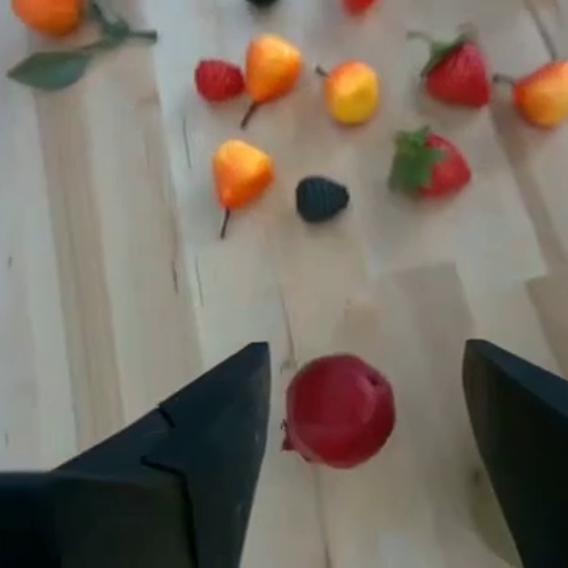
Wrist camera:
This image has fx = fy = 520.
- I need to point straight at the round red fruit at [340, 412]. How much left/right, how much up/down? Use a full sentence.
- To point right at the round red fruit at [340, 412], I need to shift 0.7 cm left and 6.4 cm down.
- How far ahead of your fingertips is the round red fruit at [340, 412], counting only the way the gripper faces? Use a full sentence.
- The along-axis distance from the fingertips to the round red fruit at [340, 412] works out to 7.6 cm.
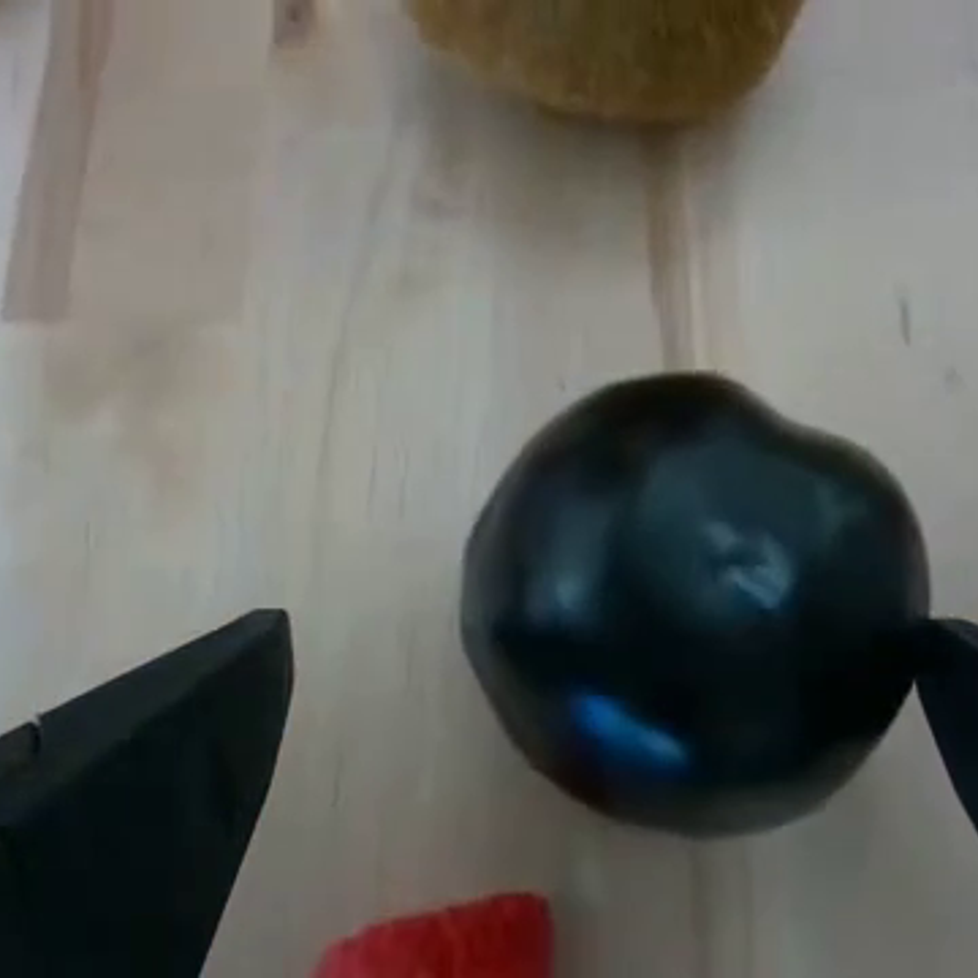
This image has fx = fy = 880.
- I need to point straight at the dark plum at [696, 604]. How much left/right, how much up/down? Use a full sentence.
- To point right at the dark plum at [696, 604], I need to shift 0.7 cm right and 1.6 cm up.
